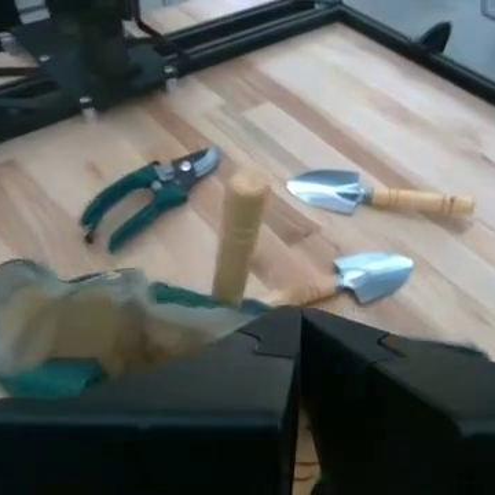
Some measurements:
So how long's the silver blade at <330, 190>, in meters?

0.074

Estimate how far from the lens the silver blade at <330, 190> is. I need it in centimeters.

43.2

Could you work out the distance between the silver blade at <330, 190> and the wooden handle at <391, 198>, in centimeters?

5.7

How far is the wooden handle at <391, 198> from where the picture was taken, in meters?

0.420

